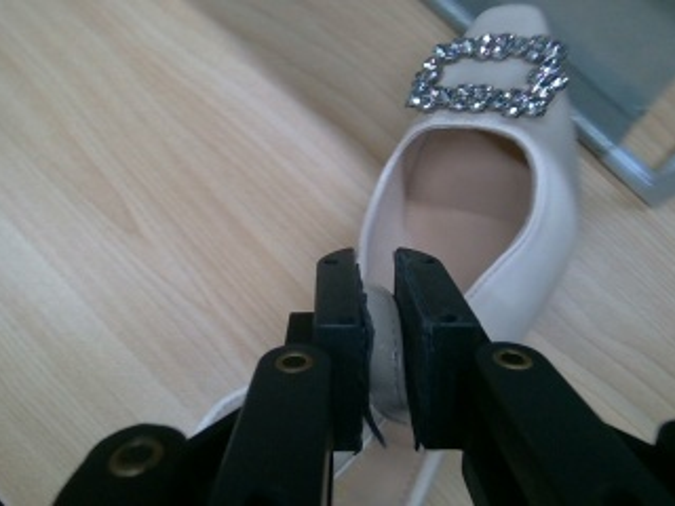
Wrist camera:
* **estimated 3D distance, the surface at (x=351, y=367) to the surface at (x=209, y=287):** 15 centimetres
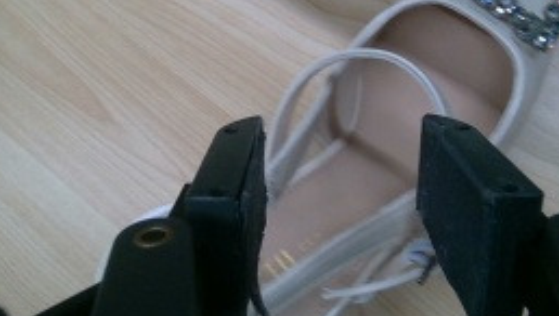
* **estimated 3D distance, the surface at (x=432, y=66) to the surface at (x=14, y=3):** 23 centimetres
